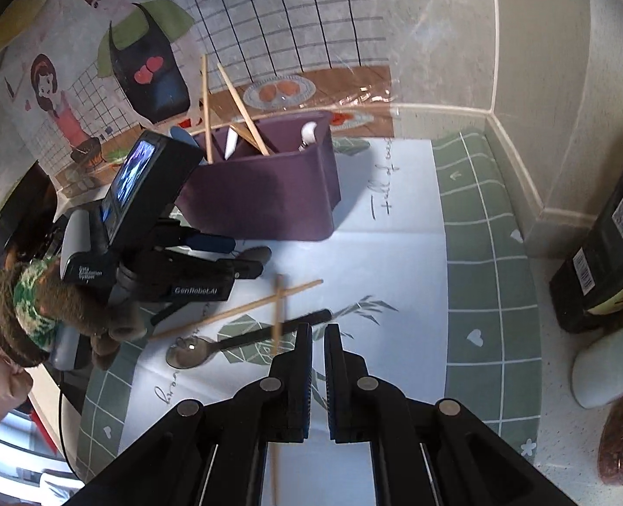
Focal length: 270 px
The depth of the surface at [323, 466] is 0.150 metres.
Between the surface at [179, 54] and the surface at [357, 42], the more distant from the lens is the surface at [179, 54].
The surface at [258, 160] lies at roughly 0.206 metres from the camera.
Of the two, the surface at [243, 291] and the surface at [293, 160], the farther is the surface at [243, 291].
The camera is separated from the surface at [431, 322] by 0.200 metres.
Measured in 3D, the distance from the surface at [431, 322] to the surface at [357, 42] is 0.336 metres.
